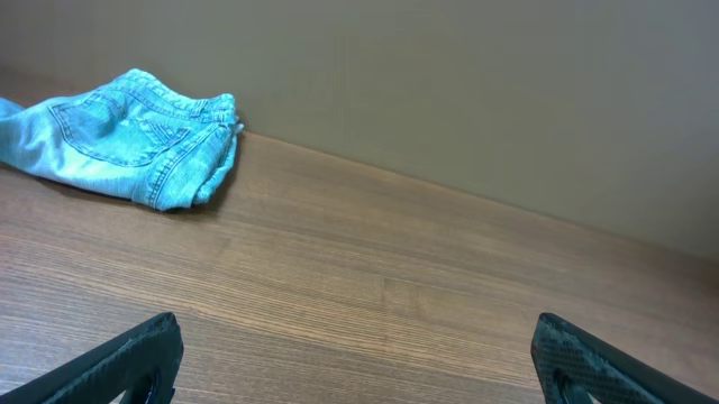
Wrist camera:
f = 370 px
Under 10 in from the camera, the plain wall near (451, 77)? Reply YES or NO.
NO.
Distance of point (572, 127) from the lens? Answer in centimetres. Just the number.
57.8
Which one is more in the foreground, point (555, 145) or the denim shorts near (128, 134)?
denim shorts near (128, 134)
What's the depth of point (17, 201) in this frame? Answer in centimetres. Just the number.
32.4
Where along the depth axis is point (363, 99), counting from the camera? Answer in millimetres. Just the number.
563
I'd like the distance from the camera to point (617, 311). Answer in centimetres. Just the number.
46.8
